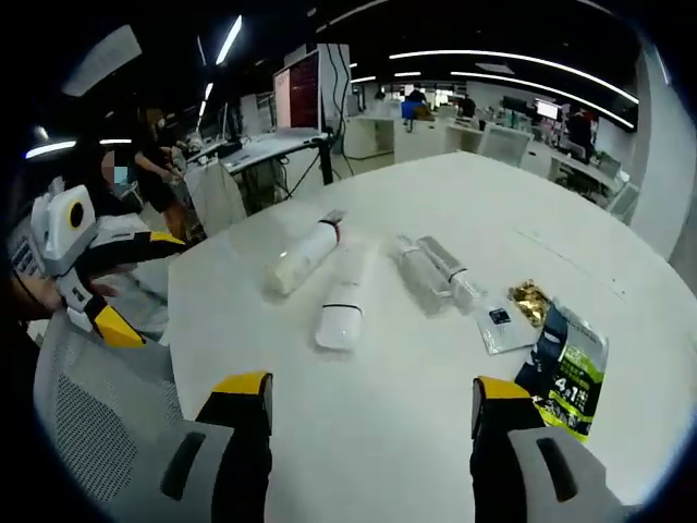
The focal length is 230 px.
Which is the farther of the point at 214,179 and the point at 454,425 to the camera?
the point at 214,179

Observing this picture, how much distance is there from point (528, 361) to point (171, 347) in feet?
1.409

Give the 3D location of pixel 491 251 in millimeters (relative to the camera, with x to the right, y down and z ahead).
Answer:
(204, -31, 321)

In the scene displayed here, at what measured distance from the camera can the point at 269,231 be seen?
0.413 meters

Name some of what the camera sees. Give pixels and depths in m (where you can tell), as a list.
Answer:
- green-black packet (566, 365)
- bottle (306, 254): 0.291 m
- clear tubes (432, 270)
- mesh chair (98, 425)
- tube (343, 301): 0.229 m

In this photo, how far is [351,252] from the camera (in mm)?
321

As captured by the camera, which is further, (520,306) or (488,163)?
(488,163)

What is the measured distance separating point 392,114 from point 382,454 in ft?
11.505

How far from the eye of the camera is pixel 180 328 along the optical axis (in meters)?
0.240

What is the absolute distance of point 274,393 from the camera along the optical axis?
18.3 cm

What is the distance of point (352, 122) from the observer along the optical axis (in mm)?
3151

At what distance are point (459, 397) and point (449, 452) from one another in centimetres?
5.3

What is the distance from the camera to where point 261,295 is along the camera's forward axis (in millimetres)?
282

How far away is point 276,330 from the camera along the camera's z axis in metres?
0.240

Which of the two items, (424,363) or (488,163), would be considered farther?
(488,163)

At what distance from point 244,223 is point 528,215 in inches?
25.40

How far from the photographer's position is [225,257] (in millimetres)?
359

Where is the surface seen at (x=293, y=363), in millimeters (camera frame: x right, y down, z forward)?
(-69, 92, 208)
